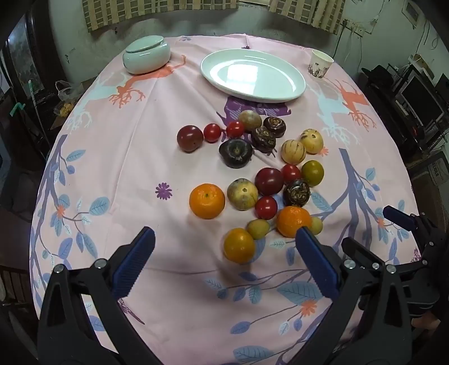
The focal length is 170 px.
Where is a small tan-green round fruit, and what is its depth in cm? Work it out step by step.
Pixel: (258, 228)
Edges: (252, 220), (265, 235)
Span in the image = sqrt((265 - 252)^2 + (235 - 220)^2) = 20 px
Physical span: about 2.5 cm
Distance from the camera = focal length * physical span / span in the image = 170 * 2.5 / 20 = 21.2 cm
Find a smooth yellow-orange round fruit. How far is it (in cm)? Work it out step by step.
Pixel: (239, 247)
Edges: (223, 245), (255, 245)
Span in the image = 255 - 223 = 32 px
Physical span: about 3.7 cm
Distance from the camera = focal length * physical span / span in the image = 170 * 3.7 / 32 = 19.7 cm
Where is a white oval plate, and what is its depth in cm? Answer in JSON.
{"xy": [251, 75], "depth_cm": 37.4}
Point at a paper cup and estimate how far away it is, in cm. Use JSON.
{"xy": [320, 63], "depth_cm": 35.8}
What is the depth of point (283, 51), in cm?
46.2
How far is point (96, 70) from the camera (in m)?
0.826
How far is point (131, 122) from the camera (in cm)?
28.5
